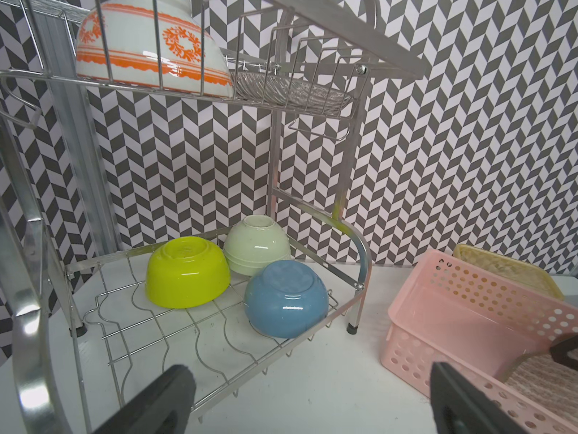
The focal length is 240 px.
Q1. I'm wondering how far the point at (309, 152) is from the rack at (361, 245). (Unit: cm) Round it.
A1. My estimate is 23 centimeters.

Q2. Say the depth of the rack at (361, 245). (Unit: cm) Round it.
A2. Depth: 35 centimeters.

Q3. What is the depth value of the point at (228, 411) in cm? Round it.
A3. Somewhere near 26 centimeters.

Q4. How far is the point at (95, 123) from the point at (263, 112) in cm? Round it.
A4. Around 30 centimeters.

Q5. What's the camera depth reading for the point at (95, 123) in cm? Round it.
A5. Around 43 centimeters.

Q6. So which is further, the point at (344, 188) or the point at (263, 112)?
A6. The point at (263, 112), I'd say.

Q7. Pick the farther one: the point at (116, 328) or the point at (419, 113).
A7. The point at (419, 113), it's more distant.

